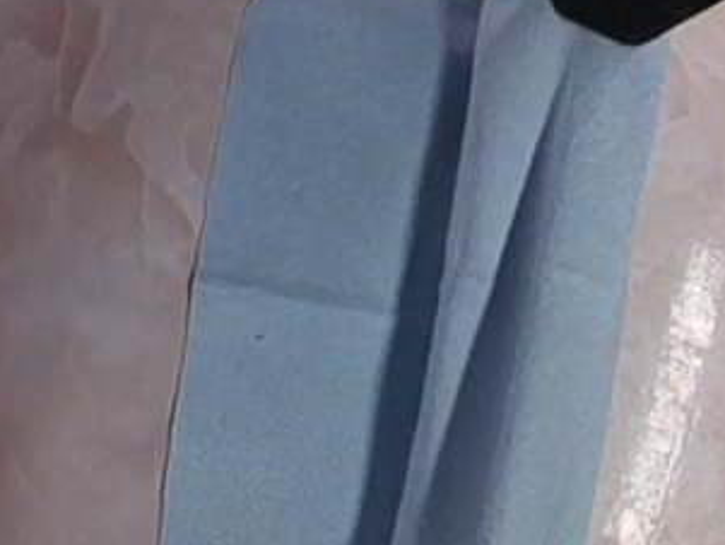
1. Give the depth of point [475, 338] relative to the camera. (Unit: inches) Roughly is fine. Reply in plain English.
Point [475, 338] lies at roughly 5 in from the camera.
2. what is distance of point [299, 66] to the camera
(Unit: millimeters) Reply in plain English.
The depth of point [299, 66] is 140 mm.
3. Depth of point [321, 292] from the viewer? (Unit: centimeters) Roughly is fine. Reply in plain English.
The camera is separated from point [321, 292] by 13 cm.
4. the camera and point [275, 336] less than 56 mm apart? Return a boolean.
false
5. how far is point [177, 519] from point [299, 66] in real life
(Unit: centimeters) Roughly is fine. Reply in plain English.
Measured point to point, point [299, 66] and point [177, 519] are 8 cm apart.
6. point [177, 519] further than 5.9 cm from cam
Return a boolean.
true
